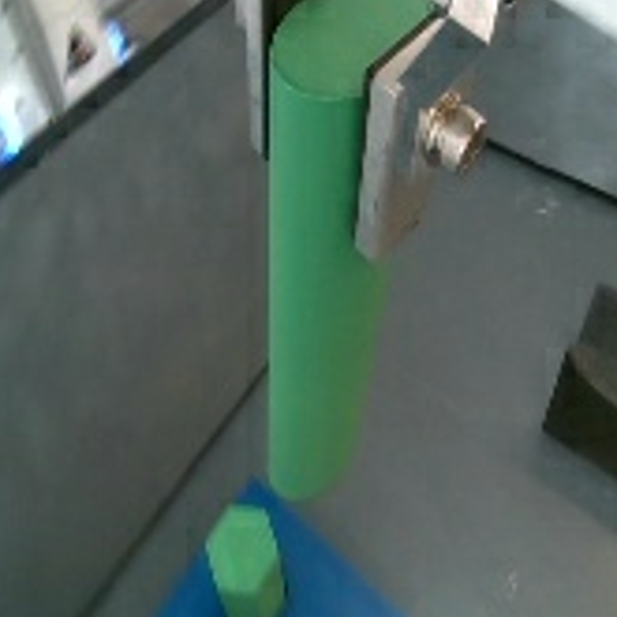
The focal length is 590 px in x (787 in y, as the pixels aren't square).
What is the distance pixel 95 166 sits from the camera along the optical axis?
0.443 meters

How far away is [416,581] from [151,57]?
368 mm

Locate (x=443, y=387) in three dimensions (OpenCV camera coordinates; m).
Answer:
(0.113, 0.049, 0.495)

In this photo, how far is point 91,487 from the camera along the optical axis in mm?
423

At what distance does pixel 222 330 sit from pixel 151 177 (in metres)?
0.110

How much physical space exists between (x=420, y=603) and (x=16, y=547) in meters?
0.277

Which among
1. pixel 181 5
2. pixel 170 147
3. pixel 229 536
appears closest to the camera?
pixel 229 536

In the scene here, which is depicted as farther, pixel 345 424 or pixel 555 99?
pixel 555 99

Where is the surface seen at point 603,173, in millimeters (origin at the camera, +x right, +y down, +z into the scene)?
(296, -101, 588)

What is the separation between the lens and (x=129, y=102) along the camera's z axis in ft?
1.516

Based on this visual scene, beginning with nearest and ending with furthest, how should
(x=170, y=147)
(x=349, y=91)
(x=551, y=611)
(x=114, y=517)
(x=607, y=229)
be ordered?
(x=349, y=91)
(x=551, y=611)
(x=114, y=517)
(x=170, y=147)
(x=607, y=229)

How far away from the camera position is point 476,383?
496mm

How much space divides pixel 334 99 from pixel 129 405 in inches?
14.33

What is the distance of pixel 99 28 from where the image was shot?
616 mm

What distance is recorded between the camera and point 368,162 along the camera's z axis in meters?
0.123

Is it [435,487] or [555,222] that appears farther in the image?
[555,222]

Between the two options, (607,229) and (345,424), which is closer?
(345,424)

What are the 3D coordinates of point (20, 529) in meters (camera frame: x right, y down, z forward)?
(-0.196, 0.113, 0.394)

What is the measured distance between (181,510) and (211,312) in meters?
0.121

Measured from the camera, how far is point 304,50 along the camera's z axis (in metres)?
0.127

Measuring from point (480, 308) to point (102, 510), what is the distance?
1.129 feet

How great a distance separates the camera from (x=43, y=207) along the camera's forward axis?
42.0cm

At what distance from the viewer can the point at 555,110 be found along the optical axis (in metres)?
0.611
